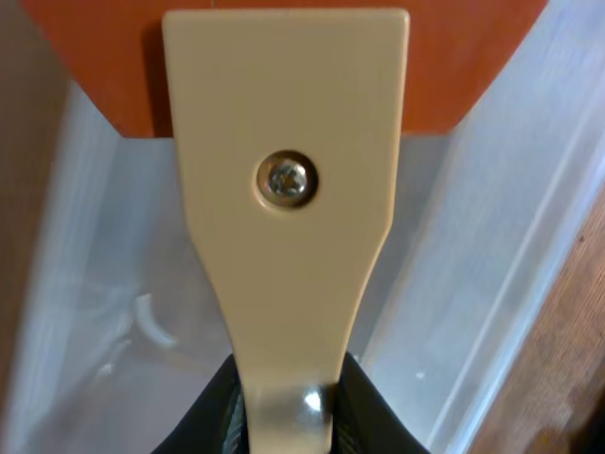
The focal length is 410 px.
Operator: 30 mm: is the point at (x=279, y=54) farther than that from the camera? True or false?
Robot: true
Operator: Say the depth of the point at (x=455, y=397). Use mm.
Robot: 285 mm
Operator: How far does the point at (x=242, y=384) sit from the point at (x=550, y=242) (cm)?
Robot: 25 cm
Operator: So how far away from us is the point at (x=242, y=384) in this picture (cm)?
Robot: 8 cm
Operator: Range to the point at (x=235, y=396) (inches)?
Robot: 3 in
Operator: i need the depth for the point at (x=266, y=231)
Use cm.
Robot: 6 cm
